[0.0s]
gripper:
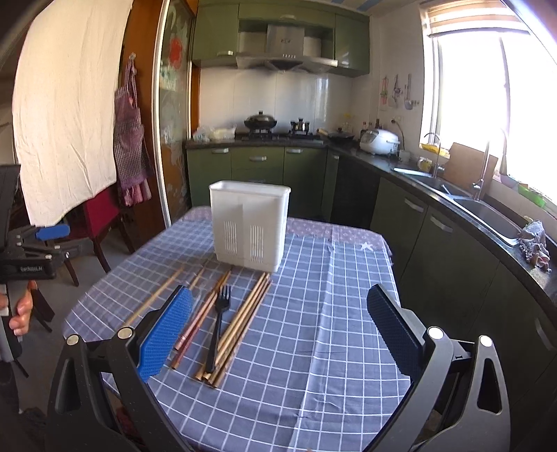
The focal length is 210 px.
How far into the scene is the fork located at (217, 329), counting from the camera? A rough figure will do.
30 cm.
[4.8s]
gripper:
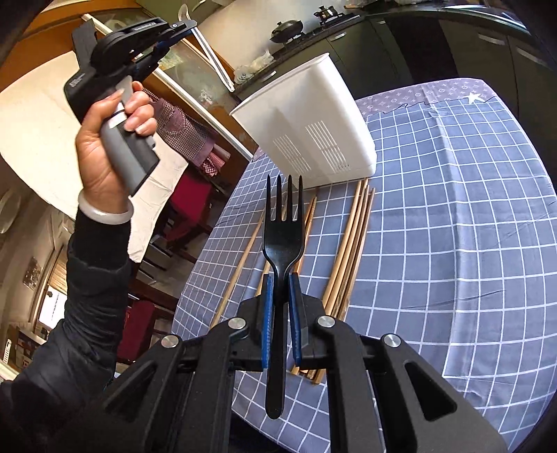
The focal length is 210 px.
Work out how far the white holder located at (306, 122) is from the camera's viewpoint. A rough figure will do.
21 cm.
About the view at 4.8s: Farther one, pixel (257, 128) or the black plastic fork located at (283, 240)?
Pixel (257, 128).
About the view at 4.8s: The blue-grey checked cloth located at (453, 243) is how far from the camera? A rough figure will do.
15 cm.
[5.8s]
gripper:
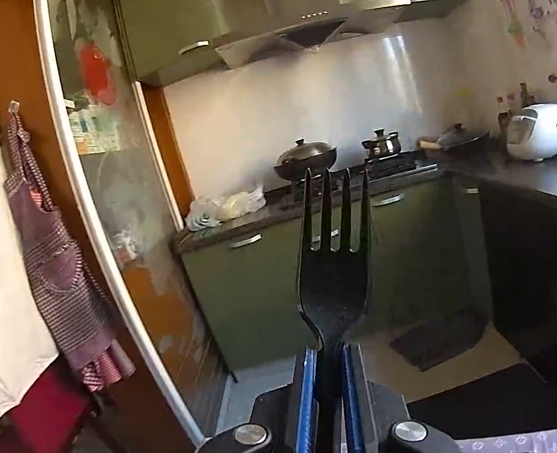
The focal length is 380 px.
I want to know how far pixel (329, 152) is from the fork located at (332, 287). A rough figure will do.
172 cm.
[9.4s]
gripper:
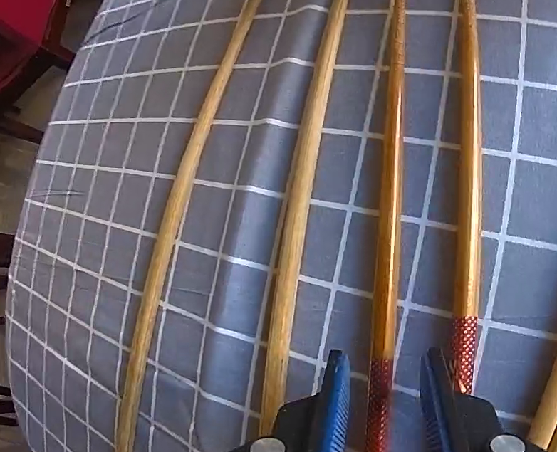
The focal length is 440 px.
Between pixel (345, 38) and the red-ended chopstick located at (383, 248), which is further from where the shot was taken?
Pixel (345, 38).
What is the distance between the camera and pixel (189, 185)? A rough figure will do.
19 cm.
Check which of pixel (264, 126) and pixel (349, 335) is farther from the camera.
Pixel (264, 126).
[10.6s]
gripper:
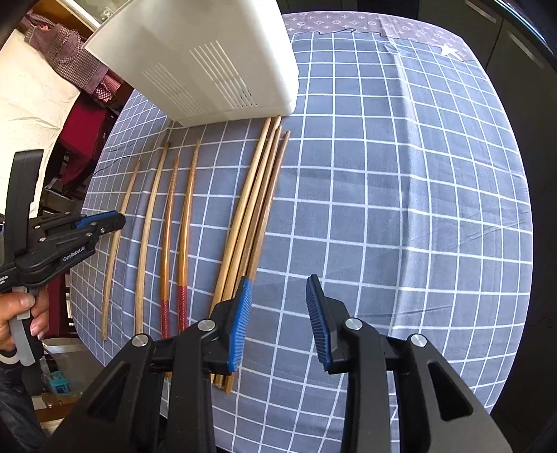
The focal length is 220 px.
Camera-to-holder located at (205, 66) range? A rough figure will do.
12 cm.
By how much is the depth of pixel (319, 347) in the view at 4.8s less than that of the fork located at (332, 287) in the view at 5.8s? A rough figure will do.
6 cm.
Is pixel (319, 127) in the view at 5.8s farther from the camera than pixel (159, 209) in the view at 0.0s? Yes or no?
Yes.
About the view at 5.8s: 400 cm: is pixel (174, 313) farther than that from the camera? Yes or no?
No.
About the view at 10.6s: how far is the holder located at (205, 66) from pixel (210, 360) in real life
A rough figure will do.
17 cm.
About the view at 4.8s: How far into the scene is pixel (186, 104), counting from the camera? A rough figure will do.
104 cm.
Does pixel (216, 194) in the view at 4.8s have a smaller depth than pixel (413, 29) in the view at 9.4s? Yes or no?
No.
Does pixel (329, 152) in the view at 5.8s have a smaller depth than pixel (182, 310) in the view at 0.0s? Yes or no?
No.
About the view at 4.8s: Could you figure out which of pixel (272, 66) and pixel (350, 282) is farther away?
Pixel (272, 66).
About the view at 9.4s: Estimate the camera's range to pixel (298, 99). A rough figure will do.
17 cm.
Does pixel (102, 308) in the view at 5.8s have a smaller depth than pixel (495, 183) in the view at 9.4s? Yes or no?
No.
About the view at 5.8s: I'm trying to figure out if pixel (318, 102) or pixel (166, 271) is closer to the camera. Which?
Pixel (166, 271).
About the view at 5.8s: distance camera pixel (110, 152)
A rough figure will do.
140 cm.
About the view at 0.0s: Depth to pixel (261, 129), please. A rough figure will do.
189 cm.
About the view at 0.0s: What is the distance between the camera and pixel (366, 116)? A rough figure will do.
186 cm.
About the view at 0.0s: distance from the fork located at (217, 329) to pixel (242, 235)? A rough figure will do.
17 cm.
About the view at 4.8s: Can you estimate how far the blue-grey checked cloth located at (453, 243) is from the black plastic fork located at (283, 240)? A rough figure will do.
16 cm.
